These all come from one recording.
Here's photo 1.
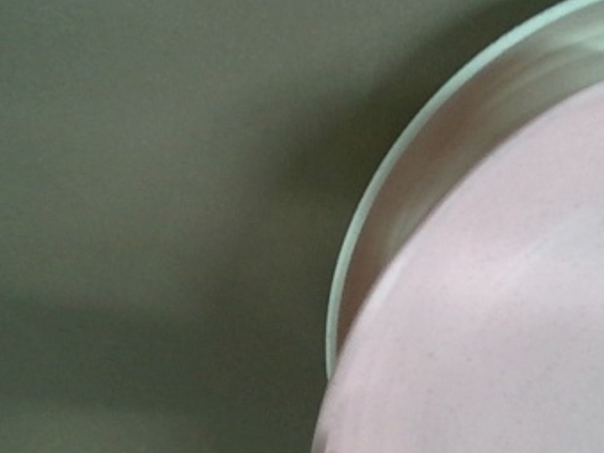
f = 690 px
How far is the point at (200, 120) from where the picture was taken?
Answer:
19.1 cm
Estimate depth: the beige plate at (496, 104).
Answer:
18.1 cm
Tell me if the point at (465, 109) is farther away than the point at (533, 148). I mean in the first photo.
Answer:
yes
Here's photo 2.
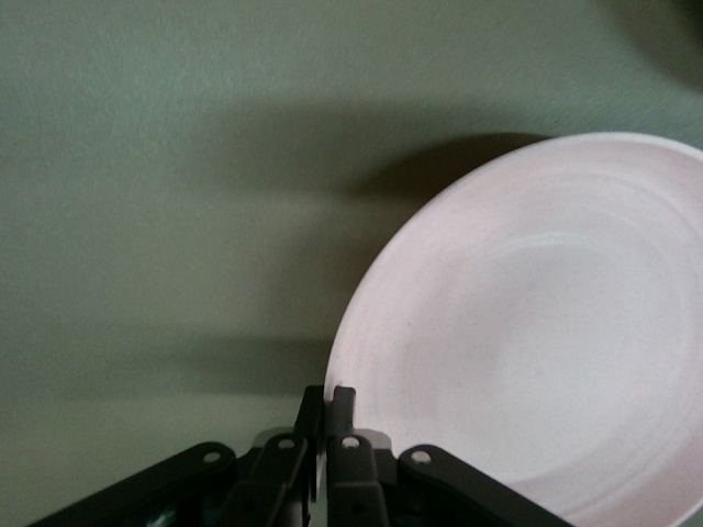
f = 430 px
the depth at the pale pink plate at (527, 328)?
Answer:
17.9 cm
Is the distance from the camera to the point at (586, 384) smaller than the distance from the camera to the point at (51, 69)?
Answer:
no
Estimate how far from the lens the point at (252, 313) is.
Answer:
17.5 cm
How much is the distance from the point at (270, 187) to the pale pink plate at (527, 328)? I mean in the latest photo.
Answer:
12.0 cm
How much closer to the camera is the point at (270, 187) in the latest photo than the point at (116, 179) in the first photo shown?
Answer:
3.4 cm
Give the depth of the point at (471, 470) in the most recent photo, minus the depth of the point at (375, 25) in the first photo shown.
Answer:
-7.9 cm
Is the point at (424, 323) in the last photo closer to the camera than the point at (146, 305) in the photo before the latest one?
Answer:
yes
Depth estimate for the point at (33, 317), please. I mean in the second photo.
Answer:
16.7 cm
